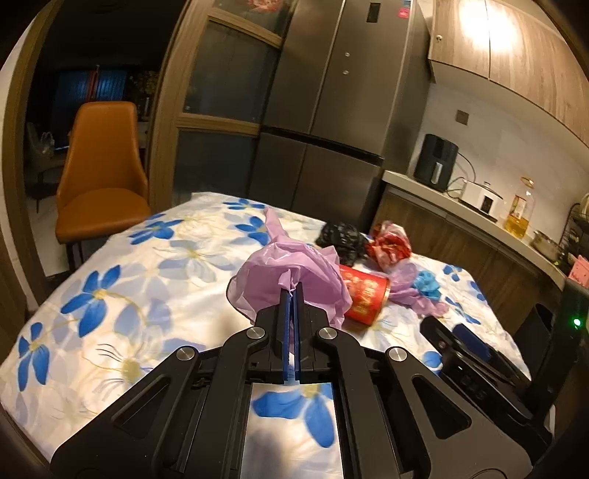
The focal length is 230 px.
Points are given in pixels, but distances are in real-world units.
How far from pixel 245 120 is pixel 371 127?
745 mm

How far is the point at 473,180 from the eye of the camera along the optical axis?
1034 mm

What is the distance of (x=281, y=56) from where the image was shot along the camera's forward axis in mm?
983

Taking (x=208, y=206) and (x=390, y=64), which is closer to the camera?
(x=208, y=206)

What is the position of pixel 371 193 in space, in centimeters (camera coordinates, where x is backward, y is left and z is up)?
(-91.6, -34.1, 17.5)

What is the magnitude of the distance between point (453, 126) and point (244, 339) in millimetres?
1629

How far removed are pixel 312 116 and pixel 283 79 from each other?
1.043ft

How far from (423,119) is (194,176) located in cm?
147.5

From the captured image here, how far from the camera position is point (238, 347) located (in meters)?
0.07

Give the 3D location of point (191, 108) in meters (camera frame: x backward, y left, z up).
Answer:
(-0.882, 0.486, 0.611)

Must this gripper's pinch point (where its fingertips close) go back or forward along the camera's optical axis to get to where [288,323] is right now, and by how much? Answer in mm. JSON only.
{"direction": "back", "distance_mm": 45}

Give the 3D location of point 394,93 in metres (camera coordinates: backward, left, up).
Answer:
(-0.700, -0.411, 0.563)

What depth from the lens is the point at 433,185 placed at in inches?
39.84

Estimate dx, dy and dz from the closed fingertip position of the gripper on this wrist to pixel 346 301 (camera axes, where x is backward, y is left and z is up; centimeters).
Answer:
(-0.3, -3.4, -0.7)

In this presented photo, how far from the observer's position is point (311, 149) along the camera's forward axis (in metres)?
1.00

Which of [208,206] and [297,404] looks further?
[208,206]

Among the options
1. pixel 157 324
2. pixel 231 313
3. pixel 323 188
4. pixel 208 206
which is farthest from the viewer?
pixel 323 188

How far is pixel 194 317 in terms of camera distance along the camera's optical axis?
196 millimetres

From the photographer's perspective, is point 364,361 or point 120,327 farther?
point 120,327

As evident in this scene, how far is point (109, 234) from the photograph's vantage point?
641 millimetres

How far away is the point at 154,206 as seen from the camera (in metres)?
0.95

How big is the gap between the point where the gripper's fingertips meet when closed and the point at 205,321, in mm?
118

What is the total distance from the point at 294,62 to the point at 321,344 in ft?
4.24

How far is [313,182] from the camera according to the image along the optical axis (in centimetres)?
103.5

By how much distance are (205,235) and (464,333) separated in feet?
1.23

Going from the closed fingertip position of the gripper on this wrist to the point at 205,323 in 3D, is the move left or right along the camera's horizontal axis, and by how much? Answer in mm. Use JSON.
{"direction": "left", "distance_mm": 83}

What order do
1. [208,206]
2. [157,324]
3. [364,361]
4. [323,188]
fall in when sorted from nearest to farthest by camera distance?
[364,361]
[157,324]
[208,206]
[323,188]
